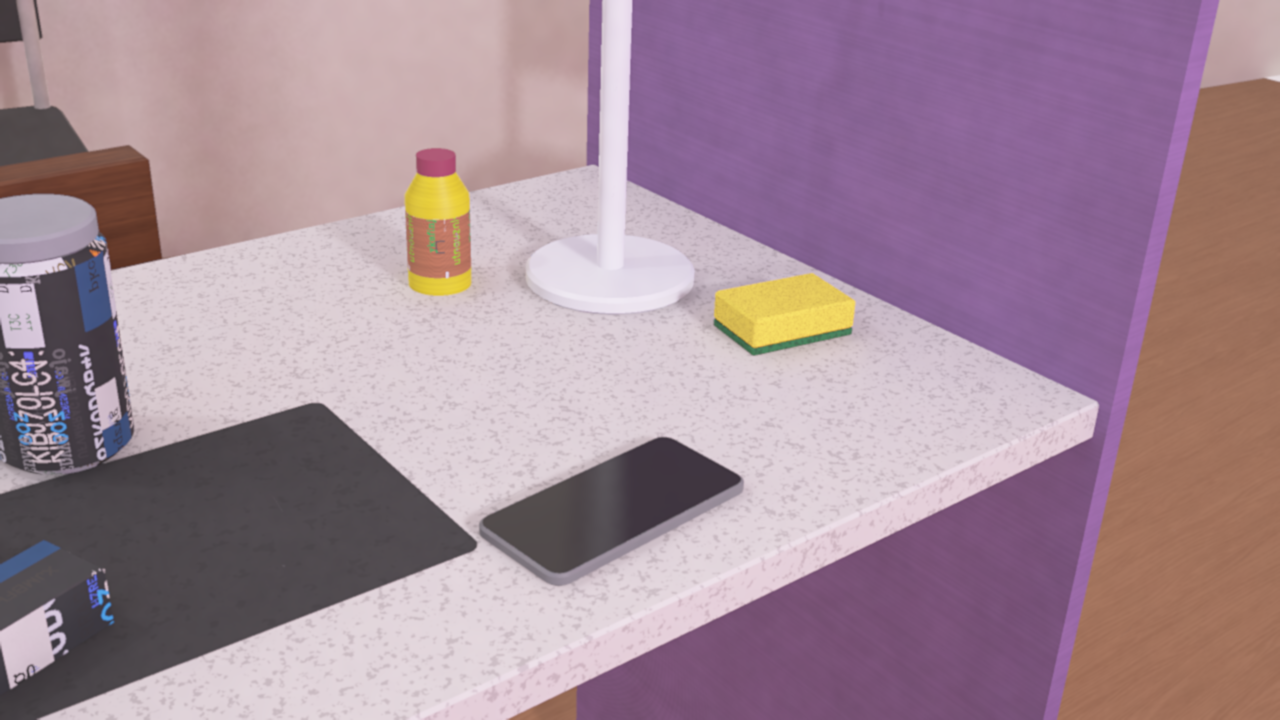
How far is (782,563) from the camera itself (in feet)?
2.561

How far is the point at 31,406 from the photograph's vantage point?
787mm

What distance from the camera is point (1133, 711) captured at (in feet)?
6.067

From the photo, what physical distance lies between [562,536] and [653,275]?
358 mm

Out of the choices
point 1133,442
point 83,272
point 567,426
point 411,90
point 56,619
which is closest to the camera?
point 56,619

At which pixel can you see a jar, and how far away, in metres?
[58, 339], 0.775 metres

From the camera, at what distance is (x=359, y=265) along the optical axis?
3.640 feet

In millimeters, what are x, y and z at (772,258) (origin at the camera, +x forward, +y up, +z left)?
(1153, 85, -112)

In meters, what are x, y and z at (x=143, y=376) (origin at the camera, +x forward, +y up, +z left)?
(0.930, -0.011, 0.337)

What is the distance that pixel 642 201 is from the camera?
1263 millimetres

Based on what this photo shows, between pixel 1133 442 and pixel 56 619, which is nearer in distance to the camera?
pixel 56 619

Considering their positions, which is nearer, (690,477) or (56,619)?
(56,619)

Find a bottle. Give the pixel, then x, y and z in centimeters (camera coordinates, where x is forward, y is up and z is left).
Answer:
(438,226), at (103.6, 10.1, 15.3)

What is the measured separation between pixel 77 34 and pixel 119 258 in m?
0.954

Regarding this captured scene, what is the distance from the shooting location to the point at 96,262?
781mm

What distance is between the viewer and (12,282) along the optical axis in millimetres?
752

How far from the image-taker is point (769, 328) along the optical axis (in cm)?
98.4

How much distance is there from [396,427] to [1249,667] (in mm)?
1523

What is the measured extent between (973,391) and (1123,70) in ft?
0.770
